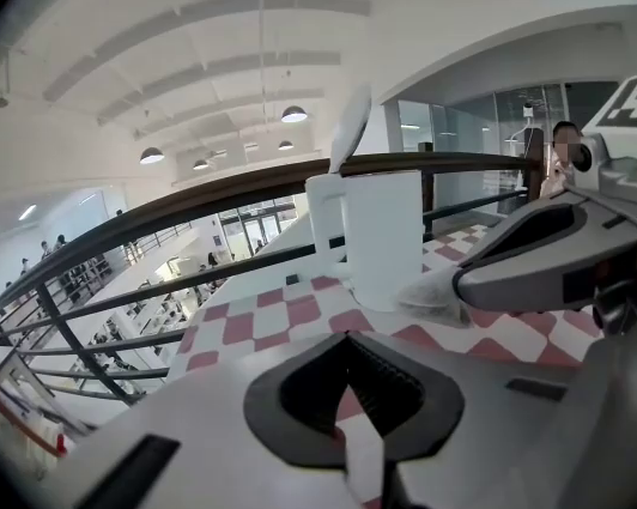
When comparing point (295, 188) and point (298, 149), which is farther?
point (298, 149)

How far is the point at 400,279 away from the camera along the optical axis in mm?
280

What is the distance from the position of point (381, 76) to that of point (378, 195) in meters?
3.30

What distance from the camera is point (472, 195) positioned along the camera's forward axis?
295.9 centimetres

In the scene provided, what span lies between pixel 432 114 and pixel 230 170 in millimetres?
6346

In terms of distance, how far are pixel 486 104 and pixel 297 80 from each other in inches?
168.23

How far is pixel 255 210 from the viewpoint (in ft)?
23.61

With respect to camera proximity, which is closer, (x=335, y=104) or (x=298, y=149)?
(x=335, y=104)

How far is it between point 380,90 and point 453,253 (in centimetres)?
319.8

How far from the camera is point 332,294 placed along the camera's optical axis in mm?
393

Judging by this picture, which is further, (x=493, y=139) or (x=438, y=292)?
(x=493, y=139)

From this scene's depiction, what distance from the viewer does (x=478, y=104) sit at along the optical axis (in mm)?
1951

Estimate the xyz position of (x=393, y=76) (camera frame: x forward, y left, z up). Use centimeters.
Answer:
(172.6, -99.6, 255.3)

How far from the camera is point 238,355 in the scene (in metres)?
0.29

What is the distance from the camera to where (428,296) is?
99 mm

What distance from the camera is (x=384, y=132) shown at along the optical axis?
275.8 cm

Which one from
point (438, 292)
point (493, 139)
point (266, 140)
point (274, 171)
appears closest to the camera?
point (438, 292)

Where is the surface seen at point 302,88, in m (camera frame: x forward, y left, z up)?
(3.736, 0.572, 4.446)

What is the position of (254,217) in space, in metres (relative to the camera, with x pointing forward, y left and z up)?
(7.203, 2.656, 1.495)

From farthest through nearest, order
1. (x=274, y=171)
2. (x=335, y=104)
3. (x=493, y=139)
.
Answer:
(x=335, y=104) > (x=493, y=139) > (x=274, y=171)

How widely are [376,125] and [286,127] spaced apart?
3.99m

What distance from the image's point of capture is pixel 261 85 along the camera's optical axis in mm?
3317

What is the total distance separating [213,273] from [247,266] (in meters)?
0.10
